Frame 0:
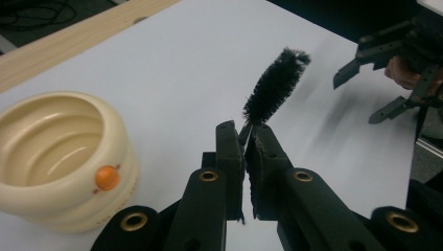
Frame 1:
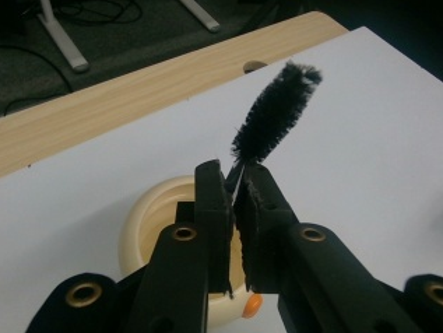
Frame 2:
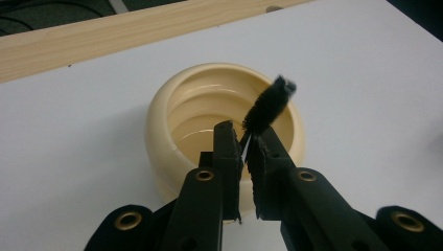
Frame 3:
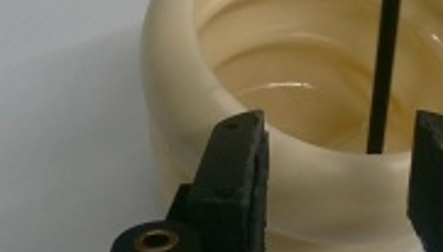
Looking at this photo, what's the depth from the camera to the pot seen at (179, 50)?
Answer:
That's 12.8 centimeters.
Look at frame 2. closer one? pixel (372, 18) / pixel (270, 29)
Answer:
Pixel (270, 29).
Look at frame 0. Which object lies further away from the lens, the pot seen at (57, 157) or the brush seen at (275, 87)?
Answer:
I'd go with the pot.
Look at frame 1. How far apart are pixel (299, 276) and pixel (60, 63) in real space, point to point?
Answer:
The distance is about 149.7 centimeters.
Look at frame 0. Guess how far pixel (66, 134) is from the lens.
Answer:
I'd say 23.1 centimeters.
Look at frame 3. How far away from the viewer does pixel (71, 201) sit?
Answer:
I'd say 21.0 centimeters.
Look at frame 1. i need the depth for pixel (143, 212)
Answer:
Depth: 19.7 centimeters.
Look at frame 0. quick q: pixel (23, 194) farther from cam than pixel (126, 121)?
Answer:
No
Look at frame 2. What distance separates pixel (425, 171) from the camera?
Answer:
About 27.0 centimeters from the camera.
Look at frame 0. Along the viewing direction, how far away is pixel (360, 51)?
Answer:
29.4 centimeters.
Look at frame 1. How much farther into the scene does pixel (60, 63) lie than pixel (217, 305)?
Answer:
It's 111.1 centimeters farther away.
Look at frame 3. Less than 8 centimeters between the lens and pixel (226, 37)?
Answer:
No
